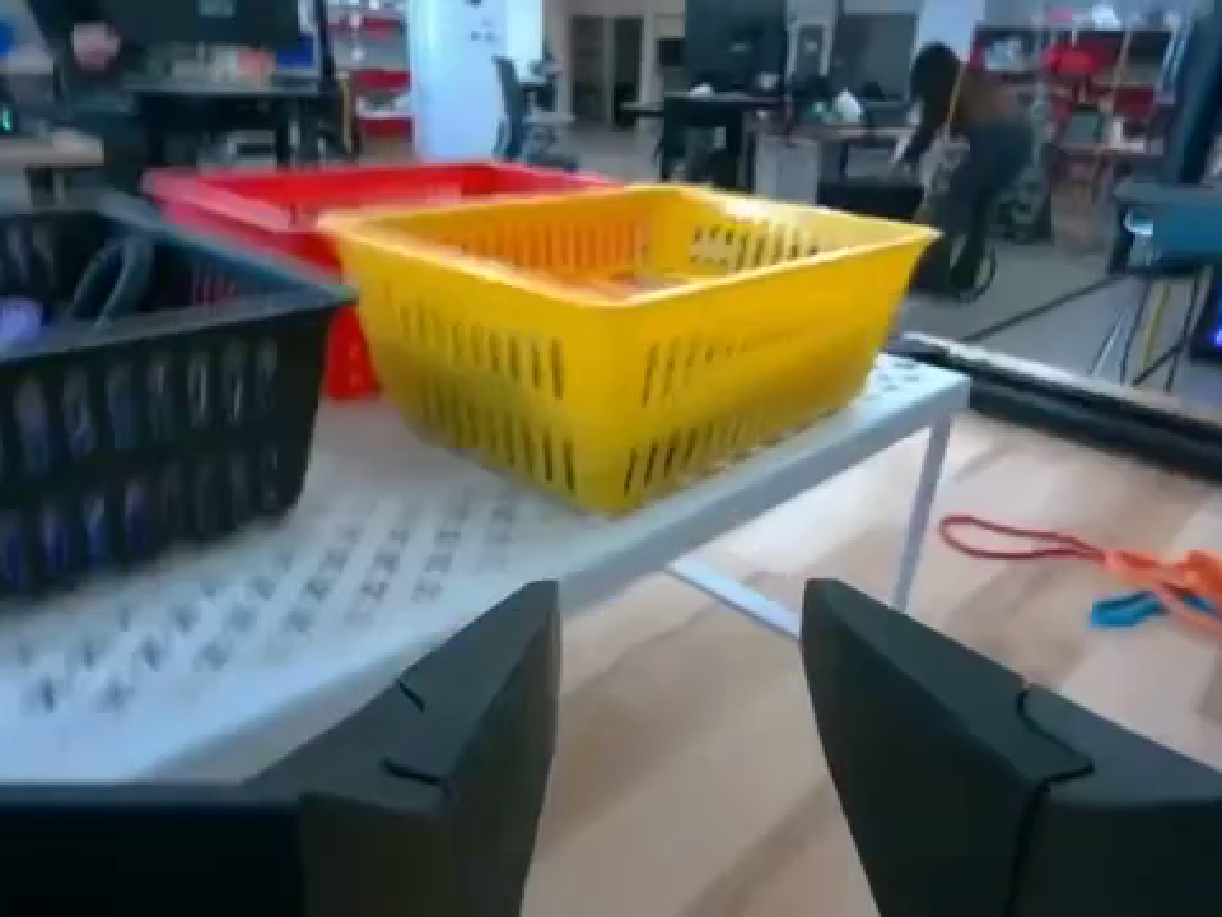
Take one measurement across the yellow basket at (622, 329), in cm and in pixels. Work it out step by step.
Actual size ≈ 15.3 cm
Opposite edges: (379, 372), (891, 323)
Apparent size = sqrt((891 - 379)^2 + (372 - 323)^2) = 514 px
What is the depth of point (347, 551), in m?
0.18
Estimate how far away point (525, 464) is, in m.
0.20
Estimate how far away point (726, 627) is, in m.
0.39
